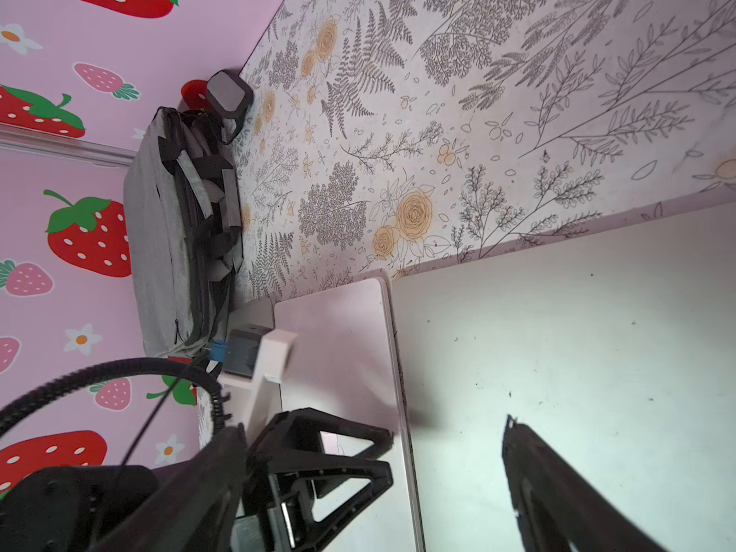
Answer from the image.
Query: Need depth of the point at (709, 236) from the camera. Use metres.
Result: 0.141 m
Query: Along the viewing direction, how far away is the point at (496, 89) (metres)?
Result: 0.211 m
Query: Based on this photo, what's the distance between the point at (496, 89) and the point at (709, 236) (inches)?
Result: 5.6 in
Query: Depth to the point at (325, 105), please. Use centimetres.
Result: 35.6 cm
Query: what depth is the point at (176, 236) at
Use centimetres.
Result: 51.1 cm
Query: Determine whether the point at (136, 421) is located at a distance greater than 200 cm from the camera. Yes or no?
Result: No
